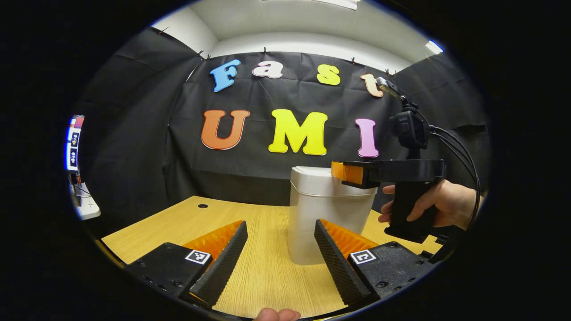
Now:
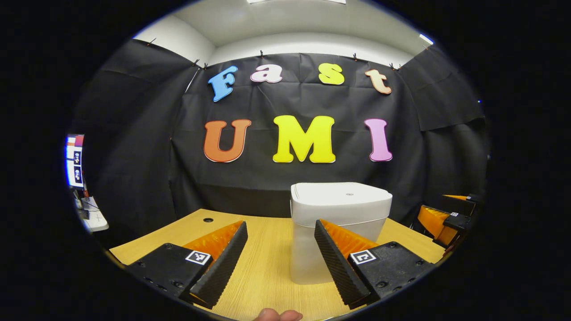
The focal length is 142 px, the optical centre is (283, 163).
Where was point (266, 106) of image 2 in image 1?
[266, 100]
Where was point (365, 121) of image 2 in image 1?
[355, 120]
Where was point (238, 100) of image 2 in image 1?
[238, 91]
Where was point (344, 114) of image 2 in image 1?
[337, 112]
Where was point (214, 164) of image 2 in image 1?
[211, 151]
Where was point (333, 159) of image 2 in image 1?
[324, 152]
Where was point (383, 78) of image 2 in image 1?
[377, 82]
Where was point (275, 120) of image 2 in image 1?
[272, 113]
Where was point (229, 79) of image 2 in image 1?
[232, 72]
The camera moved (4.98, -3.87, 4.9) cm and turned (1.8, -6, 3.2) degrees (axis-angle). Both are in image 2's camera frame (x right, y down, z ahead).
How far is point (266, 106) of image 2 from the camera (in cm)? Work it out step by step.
Match in image 1: (266, 100)
Lens distortion: too large to triangulate
Depth ≈ 77.7 cm
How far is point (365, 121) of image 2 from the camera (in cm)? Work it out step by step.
Match in image 1: (355, 120)
Lens distortion: too large to triangulate
Depth ≈ 72.2 cm
